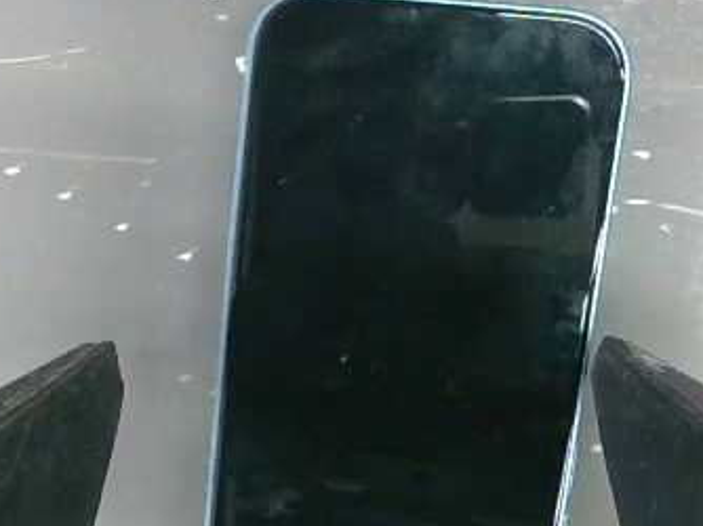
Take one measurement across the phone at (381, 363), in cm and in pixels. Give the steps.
Physical size ≈ 7.0 cm
Edge pixels: (223, 347), (579, 384)
Size in the image = √((579 − 223)² + (384 − 347)²) = 358 px
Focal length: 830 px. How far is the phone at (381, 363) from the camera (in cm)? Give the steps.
Depth = focal length × physical size / size in the image = 830 × 7.0 / 358 = 16.2 cm
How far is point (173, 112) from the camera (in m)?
0.169
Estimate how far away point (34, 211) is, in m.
0.178
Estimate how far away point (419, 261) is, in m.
0.156
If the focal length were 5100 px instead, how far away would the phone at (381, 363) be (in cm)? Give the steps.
Depth = focal length × physical size / size in the image = 5100 × 7.0 / 358 = 99.7 cm
